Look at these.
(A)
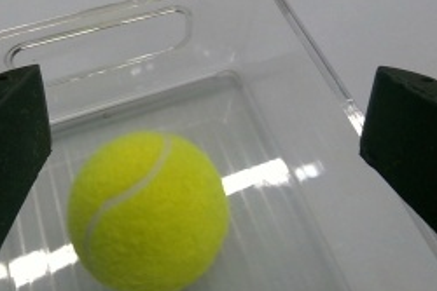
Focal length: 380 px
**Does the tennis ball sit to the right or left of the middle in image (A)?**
left

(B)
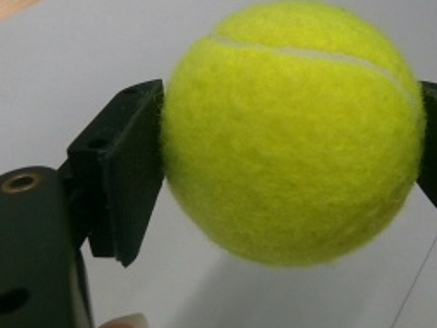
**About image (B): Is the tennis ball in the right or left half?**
right

